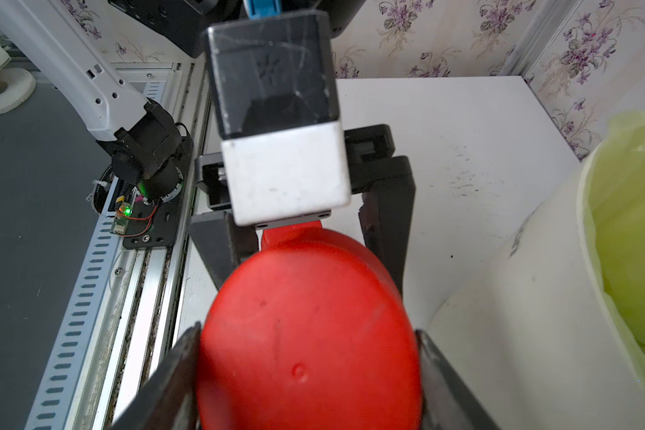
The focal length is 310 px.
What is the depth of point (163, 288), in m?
0.424
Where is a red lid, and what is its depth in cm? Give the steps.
Pixel: (307, 372)
Endpoints: (201, 337), (415, 337)
Apparent size = 415 - 201 = 214 px
Real size ≈ 5.9 cm
Depth = focal length × real size / apparent size = 310 × 5.9 / 214 = 8.5 cm
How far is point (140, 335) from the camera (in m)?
0.387
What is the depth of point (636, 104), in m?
0.520
